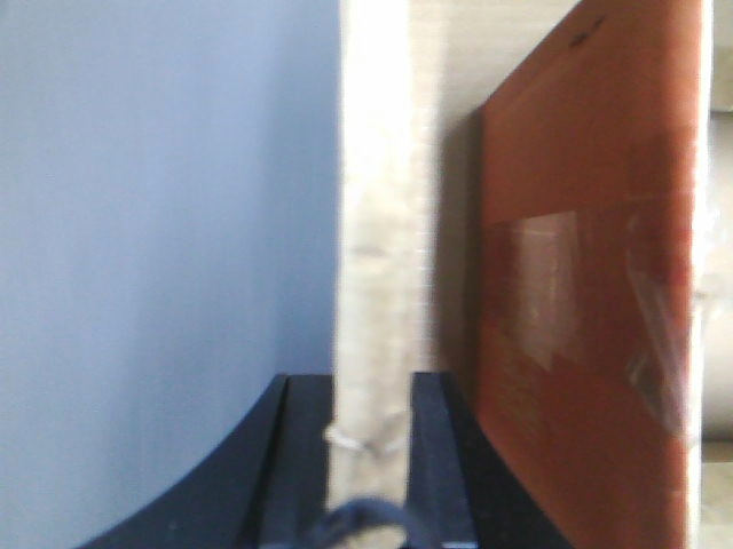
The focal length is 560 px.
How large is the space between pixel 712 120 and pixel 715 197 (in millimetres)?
29

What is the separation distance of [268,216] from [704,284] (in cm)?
28.3

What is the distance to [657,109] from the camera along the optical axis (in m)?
0.105

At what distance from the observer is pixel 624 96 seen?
11.6cm

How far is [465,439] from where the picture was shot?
9.0 centimetres

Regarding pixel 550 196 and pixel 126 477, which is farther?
pixel 126 477

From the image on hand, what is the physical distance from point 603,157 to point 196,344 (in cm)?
34.1

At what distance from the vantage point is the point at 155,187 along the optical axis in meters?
0.434

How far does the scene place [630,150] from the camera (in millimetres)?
113

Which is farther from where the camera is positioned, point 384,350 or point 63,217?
point 63,217

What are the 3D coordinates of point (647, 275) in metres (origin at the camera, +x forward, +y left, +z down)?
(0.106, -0.054, 0.005)

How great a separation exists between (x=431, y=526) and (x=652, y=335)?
0.060 m

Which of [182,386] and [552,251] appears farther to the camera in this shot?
[182,386]

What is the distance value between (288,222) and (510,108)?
241mm

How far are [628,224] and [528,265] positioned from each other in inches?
2.39

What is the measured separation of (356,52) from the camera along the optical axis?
93 mm

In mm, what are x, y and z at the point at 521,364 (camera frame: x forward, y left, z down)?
(180, -53, 37)

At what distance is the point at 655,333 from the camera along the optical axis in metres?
0.105

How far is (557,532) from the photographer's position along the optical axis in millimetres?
70

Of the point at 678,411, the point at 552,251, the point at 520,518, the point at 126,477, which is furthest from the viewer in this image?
the point at 126,477

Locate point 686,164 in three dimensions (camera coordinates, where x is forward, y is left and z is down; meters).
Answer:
(0.097, -0.056, -0.014)

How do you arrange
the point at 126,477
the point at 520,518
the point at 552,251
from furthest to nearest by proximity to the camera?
1. the point at 126,477
2. the point at 552,251
3. the point at 520,518

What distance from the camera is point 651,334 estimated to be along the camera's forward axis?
106 millimetres
